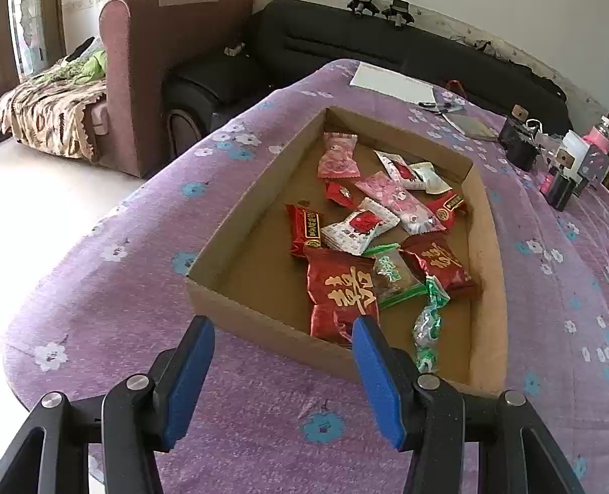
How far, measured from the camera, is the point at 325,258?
8.38 inches

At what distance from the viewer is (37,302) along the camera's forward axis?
15.7 cm

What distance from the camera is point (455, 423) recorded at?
58mm

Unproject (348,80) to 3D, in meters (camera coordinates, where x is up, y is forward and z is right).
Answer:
(0.343, 0.571, 0.096)

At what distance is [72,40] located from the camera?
1.829 meters

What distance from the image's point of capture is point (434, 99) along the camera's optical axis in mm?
598

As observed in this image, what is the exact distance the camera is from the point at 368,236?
24.4 centimetres

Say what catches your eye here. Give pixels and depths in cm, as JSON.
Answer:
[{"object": "purple floral tablecloth", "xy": [278, 454], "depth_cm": 13.8}]

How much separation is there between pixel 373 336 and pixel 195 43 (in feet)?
5.112

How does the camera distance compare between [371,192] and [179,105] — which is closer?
[371,192]

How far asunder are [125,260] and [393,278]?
194mm

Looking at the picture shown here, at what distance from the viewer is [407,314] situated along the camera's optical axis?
0.710 ft

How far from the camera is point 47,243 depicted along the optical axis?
1.003 metres

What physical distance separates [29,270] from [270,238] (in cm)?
127.6

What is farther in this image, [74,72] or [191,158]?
[74,72]

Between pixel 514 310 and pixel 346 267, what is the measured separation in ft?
0.594

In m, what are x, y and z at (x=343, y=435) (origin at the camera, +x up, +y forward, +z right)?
(-0.107, 0.153, 0.024)
